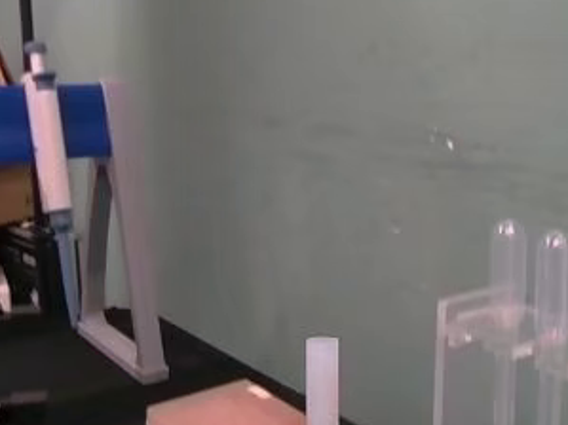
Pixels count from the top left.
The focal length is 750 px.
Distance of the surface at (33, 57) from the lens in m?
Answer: It's roughly 0.624 m from the lens.
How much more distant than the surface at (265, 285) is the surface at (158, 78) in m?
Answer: Looks like 0.204 m.
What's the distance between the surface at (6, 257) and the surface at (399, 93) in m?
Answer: ~1.299 m
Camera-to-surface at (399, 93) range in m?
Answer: 0.886 m, roughly.
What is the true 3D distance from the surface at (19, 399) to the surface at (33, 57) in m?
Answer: I'd say 0.333 m.
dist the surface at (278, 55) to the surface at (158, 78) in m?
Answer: Just about 0.386 m.
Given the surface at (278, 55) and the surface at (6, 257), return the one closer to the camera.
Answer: Pretty sure it's the surface at (278, 55).
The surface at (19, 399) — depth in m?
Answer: About 0.393 m.
